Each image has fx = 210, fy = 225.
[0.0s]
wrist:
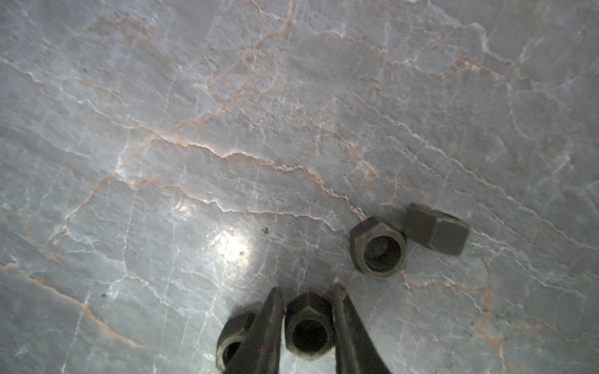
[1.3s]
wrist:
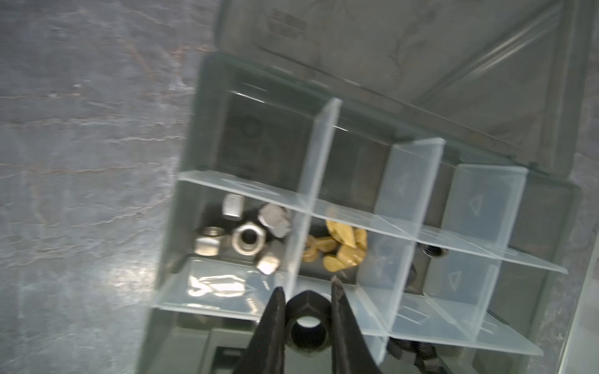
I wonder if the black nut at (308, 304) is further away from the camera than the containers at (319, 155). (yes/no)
No
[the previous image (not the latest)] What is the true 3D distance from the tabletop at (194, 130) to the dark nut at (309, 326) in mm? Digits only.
91
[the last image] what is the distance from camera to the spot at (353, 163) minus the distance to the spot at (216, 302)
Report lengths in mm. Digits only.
56
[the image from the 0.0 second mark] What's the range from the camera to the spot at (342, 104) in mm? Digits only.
84
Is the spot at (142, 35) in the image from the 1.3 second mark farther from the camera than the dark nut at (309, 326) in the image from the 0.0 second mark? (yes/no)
Yes
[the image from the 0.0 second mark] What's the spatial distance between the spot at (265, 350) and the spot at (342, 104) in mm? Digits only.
84
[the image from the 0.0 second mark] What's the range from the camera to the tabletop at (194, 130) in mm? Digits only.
86
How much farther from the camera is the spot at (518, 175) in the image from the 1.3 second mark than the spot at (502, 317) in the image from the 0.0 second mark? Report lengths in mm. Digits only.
53
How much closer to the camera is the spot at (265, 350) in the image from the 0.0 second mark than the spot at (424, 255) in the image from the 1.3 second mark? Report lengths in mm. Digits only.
142
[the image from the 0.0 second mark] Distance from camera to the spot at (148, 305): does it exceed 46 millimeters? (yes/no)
Yes
